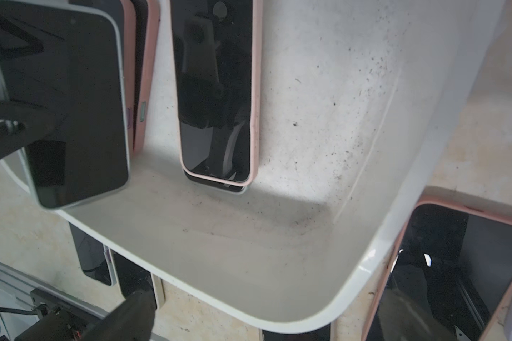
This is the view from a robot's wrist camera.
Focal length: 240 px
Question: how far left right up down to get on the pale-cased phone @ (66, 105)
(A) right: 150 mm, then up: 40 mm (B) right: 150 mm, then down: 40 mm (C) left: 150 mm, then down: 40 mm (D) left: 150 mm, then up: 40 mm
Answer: D

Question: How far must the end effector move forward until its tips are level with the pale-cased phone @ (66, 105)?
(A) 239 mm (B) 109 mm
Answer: B

